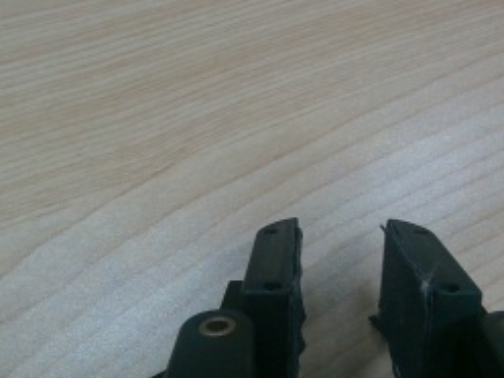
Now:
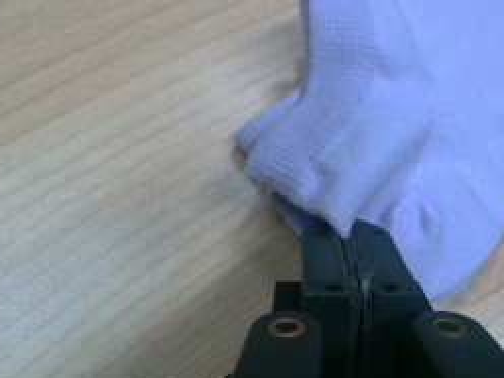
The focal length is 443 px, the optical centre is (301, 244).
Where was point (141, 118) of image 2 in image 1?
[456, 165]
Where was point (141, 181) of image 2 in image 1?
[459, 227]
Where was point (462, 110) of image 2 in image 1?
out of view
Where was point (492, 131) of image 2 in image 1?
out of view
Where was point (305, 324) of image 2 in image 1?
on the gripper
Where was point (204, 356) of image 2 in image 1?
out of view
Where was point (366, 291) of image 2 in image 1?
on the gripper
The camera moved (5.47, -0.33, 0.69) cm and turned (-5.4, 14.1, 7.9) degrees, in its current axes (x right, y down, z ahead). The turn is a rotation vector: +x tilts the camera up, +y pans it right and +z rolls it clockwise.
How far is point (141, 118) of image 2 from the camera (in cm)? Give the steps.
Same point in image 1: (456, 165)
Lens distortion: small
Without the rotation = (456, 165) rotated by (5.4, -14.1, -7.9) degrees = (329, 113)
Parallax in x = 329 - 141 = 188 px
Pixels from centre = 329 - 301 = 28 px
Depth = (focal length * move right - pixels from centre * move ahead) / parallax = (443 * 5.47 - 28 * 0.69) / 188 = (2423.21 - 19.32) / 188 = 2403.89 / 188 = 12.8 cm
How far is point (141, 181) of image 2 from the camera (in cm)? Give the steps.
Same point in image 1: (459, 227)
Lens distortion: small
Without the rotation = (459, 227) rotated by (5.4, -14.1, -7.9) degrees = (339, 173)
Parallax in x = 339 - 141 = 198 px
Pixels from centre = 339 - 301 = 38 px
Depth = (focal length * move right - pixels from centre * move ahead) / parallax = (443 * 5.47 - 38 * 0.69) / 198 = (2423.21 - 26.22) / 198 = 2396.99 / 198 = 12.1 cm
